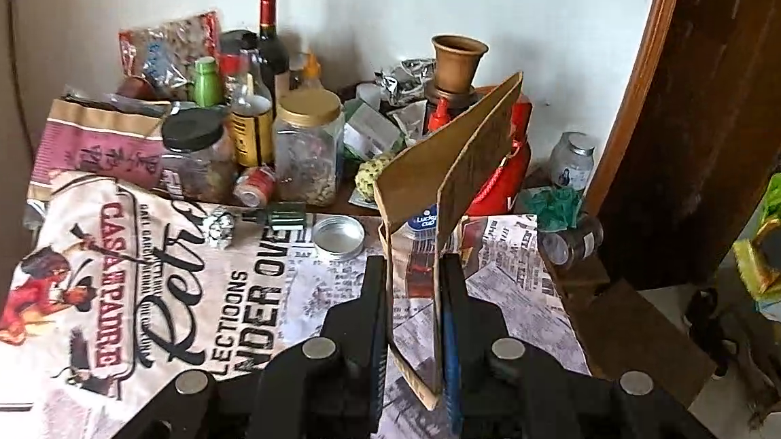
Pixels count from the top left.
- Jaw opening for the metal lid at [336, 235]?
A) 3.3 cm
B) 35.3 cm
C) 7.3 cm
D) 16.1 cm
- C) 7.3 cm
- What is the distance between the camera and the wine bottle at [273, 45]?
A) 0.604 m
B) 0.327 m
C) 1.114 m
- A) 0.604 m
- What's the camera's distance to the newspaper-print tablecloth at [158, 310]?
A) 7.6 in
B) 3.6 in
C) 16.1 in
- C) 16.1 in
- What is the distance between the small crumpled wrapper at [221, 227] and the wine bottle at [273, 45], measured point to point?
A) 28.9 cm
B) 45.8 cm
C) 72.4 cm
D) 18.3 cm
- A) 28.9 cm
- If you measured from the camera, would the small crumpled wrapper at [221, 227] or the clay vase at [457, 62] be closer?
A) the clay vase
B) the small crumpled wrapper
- B) the small crumpled wrapper
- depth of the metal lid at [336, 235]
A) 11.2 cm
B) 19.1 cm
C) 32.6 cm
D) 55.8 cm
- D) 55.8 cm
